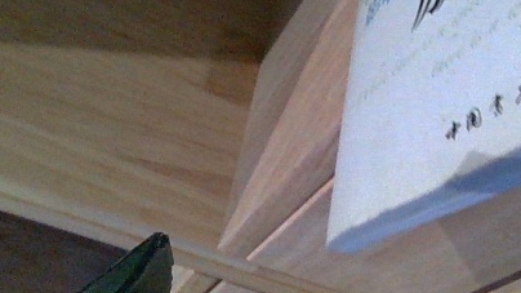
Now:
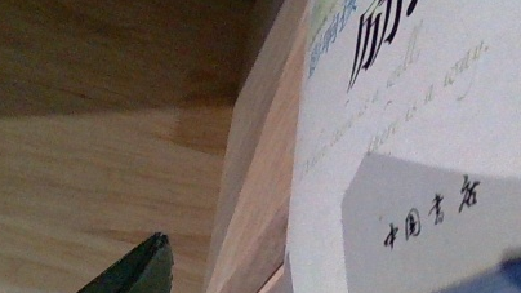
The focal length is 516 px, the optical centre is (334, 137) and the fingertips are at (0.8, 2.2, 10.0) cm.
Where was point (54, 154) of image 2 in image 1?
[98, 85]
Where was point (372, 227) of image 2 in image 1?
[434, 127]
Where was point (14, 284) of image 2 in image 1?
[59, 196]
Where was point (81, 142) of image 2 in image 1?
[122, 78]
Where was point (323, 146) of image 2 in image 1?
[384, 76]
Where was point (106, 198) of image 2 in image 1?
[141, 131]
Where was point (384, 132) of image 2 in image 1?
[449, 57]
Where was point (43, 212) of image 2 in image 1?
[85, 135]
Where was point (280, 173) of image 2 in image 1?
[321, 113]
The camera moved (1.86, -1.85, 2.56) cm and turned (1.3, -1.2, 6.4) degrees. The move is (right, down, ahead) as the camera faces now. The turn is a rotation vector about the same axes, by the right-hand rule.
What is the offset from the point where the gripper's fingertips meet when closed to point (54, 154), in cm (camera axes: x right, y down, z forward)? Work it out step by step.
In image 1: (98, 85)
Lens distortion: small
Without the rotation = (98, 85) rotated by (-1.3, 1.2, -6.4) degrees = (108, 123)
Disparity in x = 108 − 54 = 54 px
Pixels from centre = 108 − 334 = -226 px
Depth = (focal length × move right − pixels from centre × move ahead) ÷ disparity = (516 × 1.86 − (-226) × 2.56) ÷ 54 = (959.76 − (-578.56)) ÷ 54 = 1538.32 ÷ 54 = 28.5 cm
Right of the camera = (x − centre x) × depth ÷ focal length = (54 − 334) × 28.5 ÷ 516 = -15.5 cm
Down from the camera = (y − centre y) × depth ÷ focal length = (154 − 137) × 28.5 ÷ 516 = 0.9 cm
Offset = (right, down, depth) − fingertips = (-15.5, 0.9, 28.5) − (0.8, 2.2, 10.0) = (-16.3, -1.3, 18.5) cm
Between the fingers? no
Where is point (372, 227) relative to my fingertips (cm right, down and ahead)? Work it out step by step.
In image 1: (434, 127)
Lens distortion: small
Without the rotation = (434, 127) rotated by (-1.3, 1.2, -6.4) degrees = (444, 127)
Disparity in y = 127 − 227 = -100 px
Pixels from centre = 127 − 137 = -10 px
Depth = (focal length × move down − pixels from centre × move ahead) ÷ disparity = (516 × (-1.85) − (-10) × 2.56) ÷ (-100) = (-954.6 − (-25.6)) ÷ (-100) = -929 ÷ (-100) = 9.3 cm
Right of the camera = (x − centre x) × depth ÷ focal length = (372 − 334) × 9.3 ÷ 516 = 0.7 cm
Down from the camera = (y − centre y) × depth ÷ focal length = (227 − 137) × 9.3 ÷ 516 = 1.6 cm
Offset = (right, down, depth) − fingertips = (0.7, 1.6, 9.3) − (0.8, 2.2, 10.0) = (-0.1, -0.6, -0.7) cm
Between the fingers? yes
